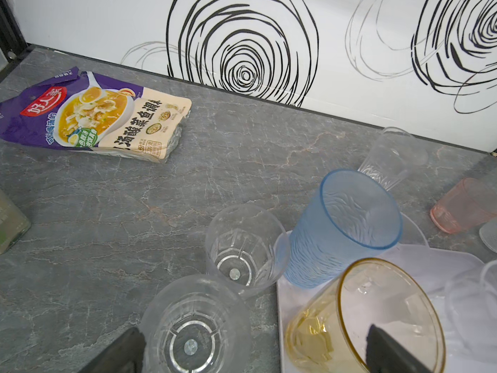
Q: The dark-lidded jar @ [0, 220] within 10 cm of the fingers' ends? Yes or no?
A: No
Q: Compute the distance along the gripper's forward axis from the finger tips to the food packet @ [83, 111]. I need it in centimeters.
A: Around 30.9 cm
Q: in gripper-cam coordinates, is the food packet @ [83, 111] an up move or a down move?
A: Up
